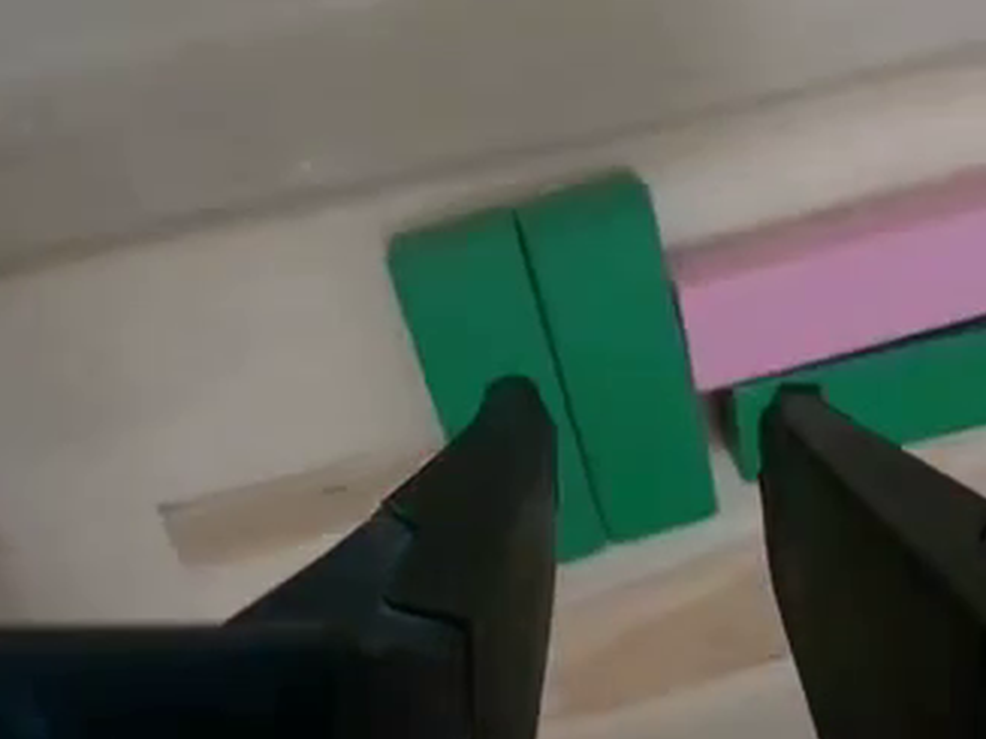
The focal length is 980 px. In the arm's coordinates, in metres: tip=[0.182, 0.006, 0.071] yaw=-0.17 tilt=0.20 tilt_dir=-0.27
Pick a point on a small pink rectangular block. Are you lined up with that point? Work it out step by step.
Small pink rectangular block: pixel (915, 260)
Spot straight below the gripper: (553, 220)
Gap right in the picture: about 0.069 m
Gap up in the picture: about -0.012 m
Picture right, in the arm's axes = (cos(yaw), sin(yaw)) = (cos(-0.17), sin(-0.17)) = (0.986, -0.169)
Picture up, in the arm's axes = (-sin(yaw), cos(yaw)) = (0.169, 0.986)
Move = gap right * picture right + gap up * picture up = 0.069 * (0.986, -0.169) + (-0.012) * (0.169, 0.986) = (0.066, -0.023) m
New position = tip + move = (0.182, 0.006) + (0.066, -0.023) = (0.248, -0.017) m
Length of the move = sqrt(0.066^2 + (-0.023)^2) = 0.070 m
Lined up (within 0.02 m)? 0.070 >= 0.02, so no
